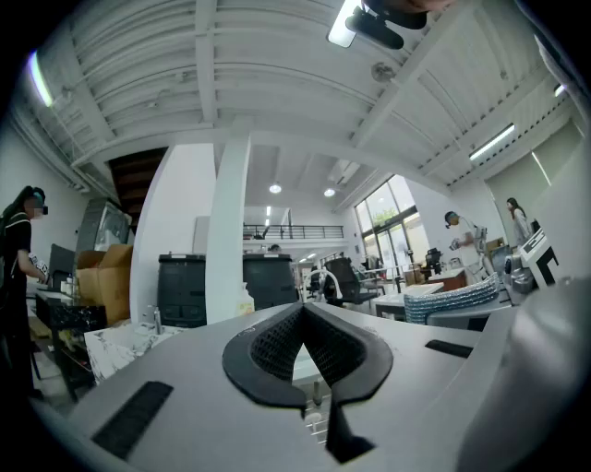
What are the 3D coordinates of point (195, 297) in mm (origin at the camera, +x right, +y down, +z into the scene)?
(-863, 516, 948)

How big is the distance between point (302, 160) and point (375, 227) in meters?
4.246

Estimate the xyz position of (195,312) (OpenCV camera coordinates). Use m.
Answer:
(-0.855, 0.633, 0.908)

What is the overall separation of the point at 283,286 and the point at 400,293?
1.212 meters

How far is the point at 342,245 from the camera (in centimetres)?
697.0

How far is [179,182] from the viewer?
1.422 m

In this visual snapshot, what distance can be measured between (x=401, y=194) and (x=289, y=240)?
5052 millimetres

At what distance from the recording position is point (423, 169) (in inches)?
90.53

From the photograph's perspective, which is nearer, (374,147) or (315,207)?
(374,147)

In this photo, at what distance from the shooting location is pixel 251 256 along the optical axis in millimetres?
1138

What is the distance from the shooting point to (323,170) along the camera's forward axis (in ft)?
17.628

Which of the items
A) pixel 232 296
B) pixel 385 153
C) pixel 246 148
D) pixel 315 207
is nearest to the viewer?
pixel 232 296

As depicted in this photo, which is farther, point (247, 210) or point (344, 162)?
point (247, 210)

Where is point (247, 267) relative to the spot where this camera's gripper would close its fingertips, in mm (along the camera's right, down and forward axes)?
(-447, 225, 1030)

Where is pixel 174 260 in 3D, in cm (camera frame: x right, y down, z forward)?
(-105.8, 21.4, 95.0)

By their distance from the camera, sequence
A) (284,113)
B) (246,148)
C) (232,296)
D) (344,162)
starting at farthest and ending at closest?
(344,162)
(284,113)
(246,148)
(232,296)

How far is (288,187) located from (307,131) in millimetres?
4966

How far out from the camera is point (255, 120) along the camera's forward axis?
52.80 inches

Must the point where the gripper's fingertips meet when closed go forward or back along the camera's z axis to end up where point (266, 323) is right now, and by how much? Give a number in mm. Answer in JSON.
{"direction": "back", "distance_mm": 35}

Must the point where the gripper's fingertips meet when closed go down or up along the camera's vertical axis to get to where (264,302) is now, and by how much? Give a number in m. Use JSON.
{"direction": "down", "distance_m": 0.519}

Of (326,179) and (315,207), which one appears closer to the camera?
(326,179)

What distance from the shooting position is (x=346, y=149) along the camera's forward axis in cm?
169.4

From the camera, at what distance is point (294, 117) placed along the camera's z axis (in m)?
1.433

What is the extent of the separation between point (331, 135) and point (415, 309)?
6.876 feet

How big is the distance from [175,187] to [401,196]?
640.0 centimetres

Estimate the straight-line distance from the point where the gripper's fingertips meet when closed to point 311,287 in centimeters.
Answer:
452.7

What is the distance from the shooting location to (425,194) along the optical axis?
3.526 metres
